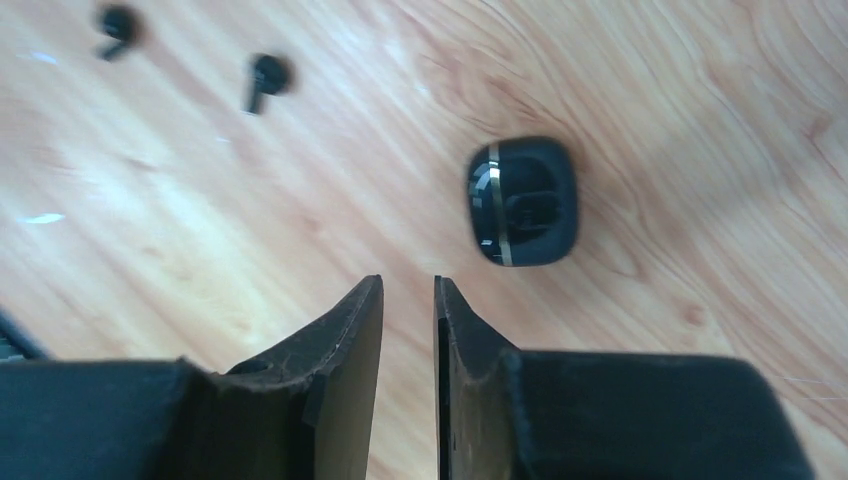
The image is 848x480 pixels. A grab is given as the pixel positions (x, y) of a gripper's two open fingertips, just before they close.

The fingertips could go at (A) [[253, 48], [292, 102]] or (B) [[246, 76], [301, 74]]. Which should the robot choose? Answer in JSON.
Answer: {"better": "A", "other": "slips"}

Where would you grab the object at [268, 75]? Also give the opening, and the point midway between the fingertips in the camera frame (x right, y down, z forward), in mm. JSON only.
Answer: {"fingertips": [[235, 39], [303, 119]], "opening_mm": 47, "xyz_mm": [-70, -73, 199]}

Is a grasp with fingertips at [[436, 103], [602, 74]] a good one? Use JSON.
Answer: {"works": false, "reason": "misses"}

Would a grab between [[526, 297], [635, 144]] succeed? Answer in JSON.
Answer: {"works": false, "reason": "slips"}

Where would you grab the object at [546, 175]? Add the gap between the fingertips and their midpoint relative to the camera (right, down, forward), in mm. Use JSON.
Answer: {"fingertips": [[450, 202], [605, 190]], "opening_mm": 64, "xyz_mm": [44, -17, 182]}

